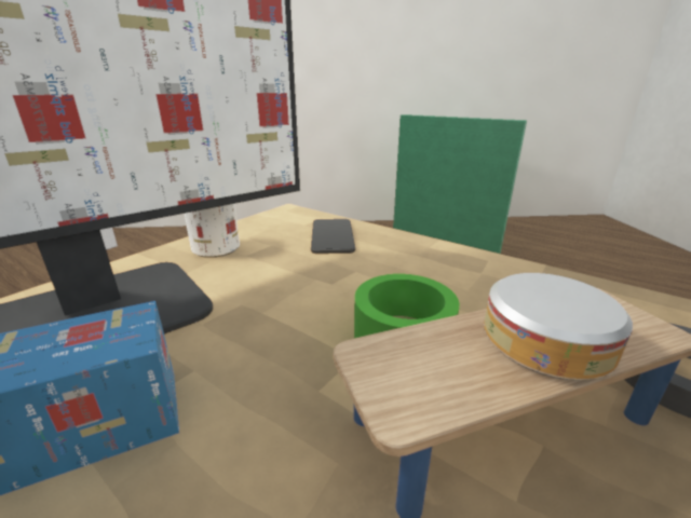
Q1. I need to know: is the can at (557, 326) nearer the camera than the phone at (332, 236) is?
A1. Yes

Q2. Could you check which is nearer to the camera, the spot at pixel (188, 314) or the spot at pixel (181, 395)?
A2. spot at pixel (181, 395)

Q3. Is the spot at pixel (247, 4) less than 200 mm away from where the picture was taken?
A3. No

Q4. Are the camera and the spot at pixel (31, 479) less than 100 mm apart?
A4. No

Q5. What's the spatial distance between the can at (557, 326) and the spot at pixel (31, 479) (millimeters)? Number only.
A5. 348

Q6. How much farther into the scene does the spot at pixel (472, 261) lie than the spot at pixel (120, 422) (millimeters)? Number only.
A6. 299

Q7. Camera-to-spot at pixel (110, 290) range (millimeters)? Number only.
A7. 420

Q8. Now find how far the spot at pixel (188, 314) is from the phone at (332, 236). [millimeters] Number only.
A8. 280

